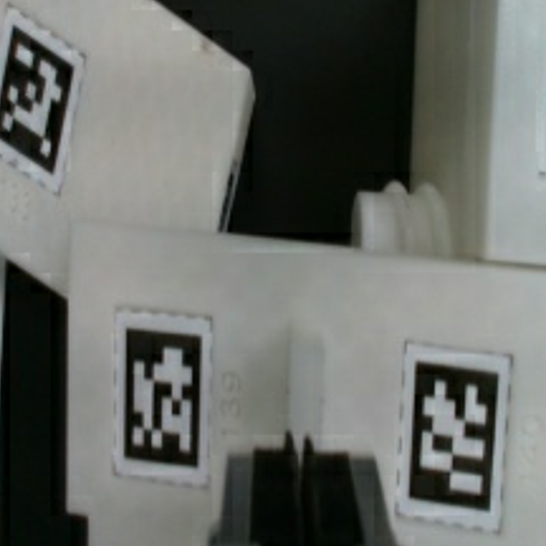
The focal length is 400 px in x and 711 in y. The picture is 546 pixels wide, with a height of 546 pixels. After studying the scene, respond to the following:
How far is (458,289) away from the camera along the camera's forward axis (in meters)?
0.101

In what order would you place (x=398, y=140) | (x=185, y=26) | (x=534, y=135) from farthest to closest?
1. (x=398, y=140)
2. (x=185, y=26)
3. (x=534, y=135)

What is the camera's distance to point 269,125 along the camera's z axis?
153mm

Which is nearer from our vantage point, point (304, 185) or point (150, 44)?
point (150, 44)

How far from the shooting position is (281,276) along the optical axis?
0.103 metres

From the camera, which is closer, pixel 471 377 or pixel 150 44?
pixel 471 377

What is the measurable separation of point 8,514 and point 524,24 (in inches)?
7.91

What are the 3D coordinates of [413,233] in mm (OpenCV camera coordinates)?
(41, -6, 115)

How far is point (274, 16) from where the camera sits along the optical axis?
151 millimetres

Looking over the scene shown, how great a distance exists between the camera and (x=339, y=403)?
4.12 inches

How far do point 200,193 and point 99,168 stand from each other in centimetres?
3.1

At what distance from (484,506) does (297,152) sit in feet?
0.297

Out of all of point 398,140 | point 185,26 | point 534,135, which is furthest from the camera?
point 398,140

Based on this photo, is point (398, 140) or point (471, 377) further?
point (398, 140)

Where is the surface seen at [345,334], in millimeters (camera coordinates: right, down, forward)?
(19, 9, 103)

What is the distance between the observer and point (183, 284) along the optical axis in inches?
4.12

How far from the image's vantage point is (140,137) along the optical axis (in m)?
0.123

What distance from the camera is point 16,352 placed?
0.522 ft

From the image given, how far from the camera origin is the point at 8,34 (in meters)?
0.122

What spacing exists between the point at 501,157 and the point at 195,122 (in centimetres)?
8.4

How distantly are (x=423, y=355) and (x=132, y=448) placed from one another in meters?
0.078

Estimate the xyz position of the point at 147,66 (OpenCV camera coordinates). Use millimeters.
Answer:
(-38, -35, 122)
